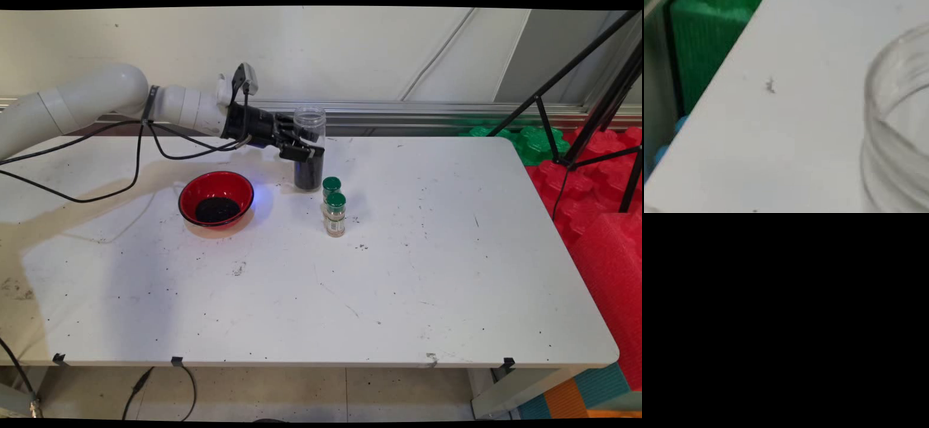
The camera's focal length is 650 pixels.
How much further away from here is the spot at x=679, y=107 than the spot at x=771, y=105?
410mm
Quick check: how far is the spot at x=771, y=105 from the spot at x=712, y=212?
97mm
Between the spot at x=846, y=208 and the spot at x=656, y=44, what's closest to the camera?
The spot at x=846, y=208
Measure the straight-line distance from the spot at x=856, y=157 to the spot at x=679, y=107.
482mm
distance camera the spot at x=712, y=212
353mm
